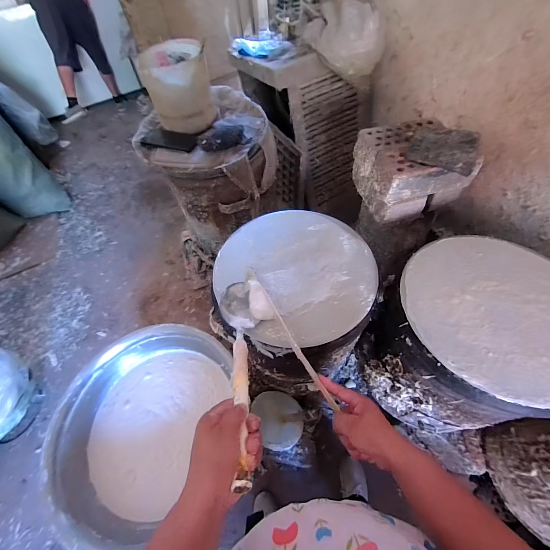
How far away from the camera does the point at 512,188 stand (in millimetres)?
819

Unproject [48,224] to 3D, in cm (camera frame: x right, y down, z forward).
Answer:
(-165.3, -36.5, 196.6)

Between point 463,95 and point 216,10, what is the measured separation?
5.886 ft

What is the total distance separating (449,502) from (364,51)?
1157 millimetres

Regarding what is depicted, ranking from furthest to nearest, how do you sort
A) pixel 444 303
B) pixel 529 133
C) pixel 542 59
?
1. pixel 529 133
2. pixel 542 59
3. pixel 444 303

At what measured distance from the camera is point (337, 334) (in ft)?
1.771

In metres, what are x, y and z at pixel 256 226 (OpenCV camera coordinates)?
(-0.049, -0.127, 0.708)

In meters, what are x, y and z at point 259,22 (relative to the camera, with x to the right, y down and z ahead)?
(-0.112, -1.783, 1.904)

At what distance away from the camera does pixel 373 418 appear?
387 millimetres

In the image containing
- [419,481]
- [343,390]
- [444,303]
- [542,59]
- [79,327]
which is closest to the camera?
[419,481]

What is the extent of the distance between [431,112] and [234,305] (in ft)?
3.194

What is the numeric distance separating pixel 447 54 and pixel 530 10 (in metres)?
0.207

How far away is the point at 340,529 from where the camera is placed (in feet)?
1.020

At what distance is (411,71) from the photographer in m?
0.942

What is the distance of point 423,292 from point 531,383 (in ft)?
0.731

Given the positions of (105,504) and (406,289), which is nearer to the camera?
(406,289)

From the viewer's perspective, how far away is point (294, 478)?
3.636ft

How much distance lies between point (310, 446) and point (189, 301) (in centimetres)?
102.4

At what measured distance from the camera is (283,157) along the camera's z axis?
48.01 inches

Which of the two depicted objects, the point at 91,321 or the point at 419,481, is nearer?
the point at 419,481

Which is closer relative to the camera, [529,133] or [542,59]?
[542,59]

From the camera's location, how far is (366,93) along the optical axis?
106.7 centimetres

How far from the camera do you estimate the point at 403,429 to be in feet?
3.282
